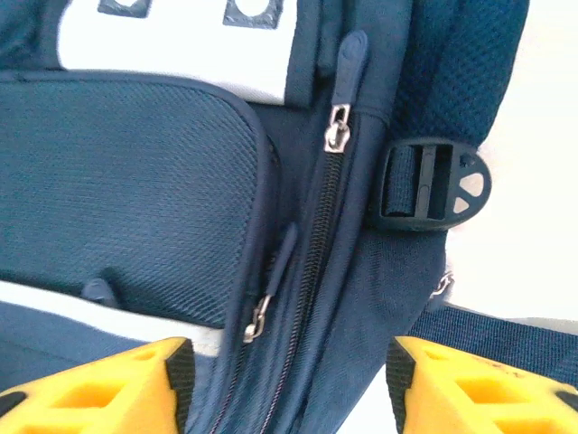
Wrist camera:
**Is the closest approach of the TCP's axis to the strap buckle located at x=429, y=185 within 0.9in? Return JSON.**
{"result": false}

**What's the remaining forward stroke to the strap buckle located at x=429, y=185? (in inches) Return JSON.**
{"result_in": 2.0}

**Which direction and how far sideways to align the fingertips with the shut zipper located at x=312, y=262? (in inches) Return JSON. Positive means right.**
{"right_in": 0.3}

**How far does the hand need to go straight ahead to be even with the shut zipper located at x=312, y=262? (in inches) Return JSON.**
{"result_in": 1.9}

